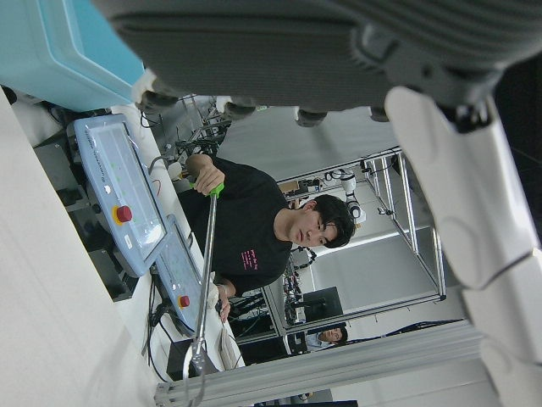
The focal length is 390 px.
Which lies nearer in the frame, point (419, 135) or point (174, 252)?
point (419, 135)

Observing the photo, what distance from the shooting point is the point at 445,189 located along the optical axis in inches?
3.28

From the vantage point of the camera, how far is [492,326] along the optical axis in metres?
0.09

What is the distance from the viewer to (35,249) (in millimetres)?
496

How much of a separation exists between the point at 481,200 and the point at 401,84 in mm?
29

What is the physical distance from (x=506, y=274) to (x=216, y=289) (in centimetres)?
133.6

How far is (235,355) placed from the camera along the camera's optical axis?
146.1cm

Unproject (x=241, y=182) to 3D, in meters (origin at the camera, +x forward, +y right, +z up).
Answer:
(1.574, -0.123, 0.077)

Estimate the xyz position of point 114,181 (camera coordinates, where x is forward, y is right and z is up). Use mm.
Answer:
(714, -287, 36)

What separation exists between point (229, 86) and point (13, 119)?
539 mm

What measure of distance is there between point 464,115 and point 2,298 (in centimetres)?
50.0

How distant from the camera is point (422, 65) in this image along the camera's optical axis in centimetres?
7.2

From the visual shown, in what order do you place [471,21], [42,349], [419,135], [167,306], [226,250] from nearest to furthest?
[471,21]
[419,135]
[42,349]
[167,306]
[226,250]

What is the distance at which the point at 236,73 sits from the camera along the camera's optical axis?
8.8cm

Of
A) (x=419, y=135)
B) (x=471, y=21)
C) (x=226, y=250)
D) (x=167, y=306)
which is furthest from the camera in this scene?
(x=226, y=250)

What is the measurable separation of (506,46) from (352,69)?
0.03m

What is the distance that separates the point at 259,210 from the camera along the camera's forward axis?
5.140 feet

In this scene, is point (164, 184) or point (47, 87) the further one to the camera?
point (164, 184)

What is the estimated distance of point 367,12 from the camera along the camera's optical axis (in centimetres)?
6.4

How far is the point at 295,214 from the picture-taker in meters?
1.55

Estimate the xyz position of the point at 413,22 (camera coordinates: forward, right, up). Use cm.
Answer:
(6.3, 2.3, 2.9)

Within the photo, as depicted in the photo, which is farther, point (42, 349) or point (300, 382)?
point (300, 382)

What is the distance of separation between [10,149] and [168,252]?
0.56 meters
